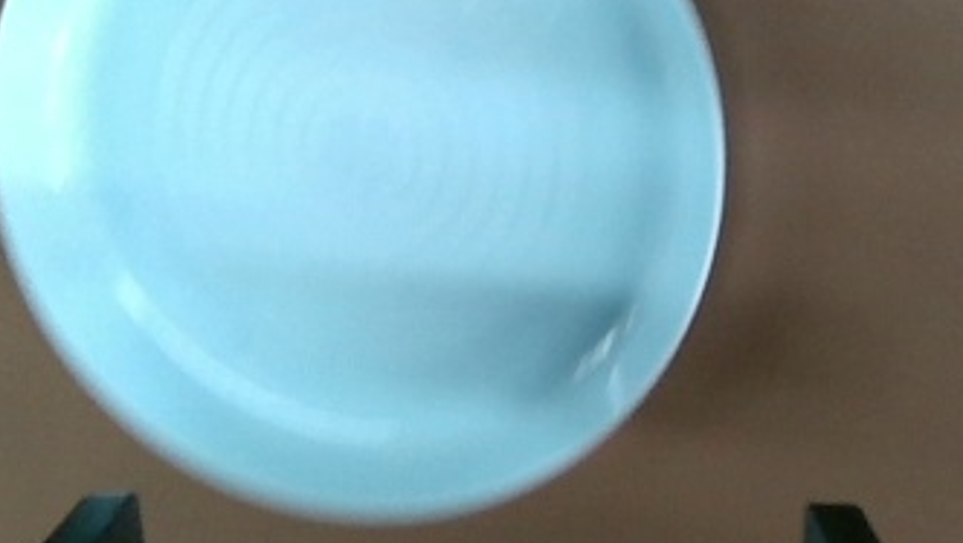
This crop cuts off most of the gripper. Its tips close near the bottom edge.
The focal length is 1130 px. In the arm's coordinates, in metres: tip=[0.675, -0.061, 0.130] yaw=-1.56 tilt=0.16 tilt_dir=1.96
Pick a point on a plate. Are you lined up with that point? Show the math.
Plate: pixel (355, 120)
Going straight down, the gripper lands at: (578, 280)
Offset right in the picture: about -0.057 m
Offset up in the picture: about 0.041 m
Picture right, in the arm's axes = (cos(yaw), sin(yaw)) = (cos(-1.56), sin(-1.56)) = (0.011, -1.000)
Picture up, in the arm's axes = (-sin(yaw), cos(yaw)) = (1.000, 0.011)
Move = offset right * picture right + offset up * picture up = -0.057 * (0.011, -1.000) + 0.041 * (1.000, 0.011) = (0.040, 0.057) m
Goal = tip + move = (0.675, -0.061) + (0.040, 0.057) = (0.715, -0.004) m
Length of the move = sqrt(0.040^2 + 0.057^2) = 0.070 m
Lined up (within 0.02 m)? 0.070 >= 0.02, so no
